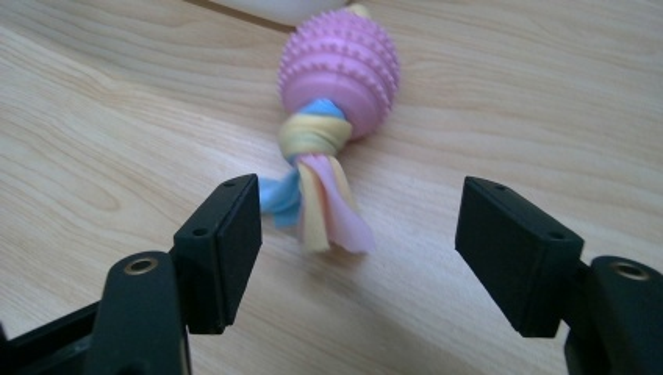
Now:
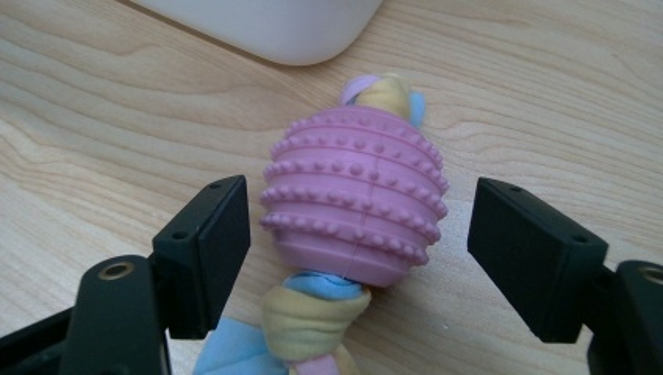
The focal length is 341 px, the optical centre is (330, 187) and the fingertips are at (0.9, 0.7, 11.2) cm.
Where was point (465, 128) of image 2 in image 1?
[423, 64]
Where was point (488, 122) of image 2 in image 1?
[440, 61]
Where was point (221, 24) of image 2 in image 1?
out of view
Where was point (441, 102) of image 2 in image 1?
[405, 49]
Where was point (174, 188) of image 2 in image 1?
[212, 102]
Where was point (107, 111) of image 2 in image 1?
[163, 59]
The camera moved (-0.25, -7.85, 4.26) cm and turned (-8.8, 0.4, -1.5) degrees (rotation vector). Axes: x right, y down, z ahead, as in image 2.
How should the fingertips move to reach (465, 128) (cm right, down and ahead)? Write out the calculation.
In image 1: (423, 64)
Lens distortion: small
Without the rotation = (423, 64) rotated by (8.8, -0.4, 1.5) degrees = (431, 4)
Parallax in y = 4 - 128 = -124 px
Pixels from centre = 4 - 187 = -183 px
Depth = (focal length * move down - pixels from centre * move ahead) / parallax = (341 * (-7.85) - (-183) * 4.26) / (-124) = (-2676.85 - (-779.58)) / (-124) = -1897.27 / (-124) = 15.3 cm
Right of the camera = (x - centre x) * depth / focal length = (465 - 330) * 15.3 / 341 = 6.1 cm
Down from the camera = (y - centre y) * depth / focal length = (128 - 187) * 15.3 / 341 = -2.6 cm
From the fingertips = (right, down, depth) - fingertips = (6.1, -2.6, 15.3) - (0.9, 0.7, 11.2) = (5.2, -3.3, 4.1) cm
Between the fingers? no
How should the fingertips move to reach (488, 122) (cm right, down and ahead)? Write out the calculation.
In image 1: (440, 61)
Lens distortion: small
Without the rotation = (440, 61) rotated by (8.8, -0.4, 1.5) degrees = (449, 1)
Parallax in y = 1 - 122 = -121 px
Pixels from centre = 1 - 187 = -186 px
Depth = (focal length * move down - pixels from centre * move ahead) / parallax = (341 * (-7.85) - (-186) * 4.26) / (-121) = (-2676.85 - (-792.36)) / (-121) = -1884.49 / (-121) = 15.6 cm
Right of the camera = (x - centre x) * depth / focal length = (488 - 330) * 15.6 / 341 = 7.2 cm
Down from the camera = (y - centre y) * depth / focal length = (122 - 187) * 15.6 / 341 = -3.0 cm
From the fingertips = (right, down, depth) - fingertips = (7.2, -3.0, 15.6) - (0.9, 0.7, 11.2) = (6.3, -3.7, 4.4) cm
Between the fingers? no
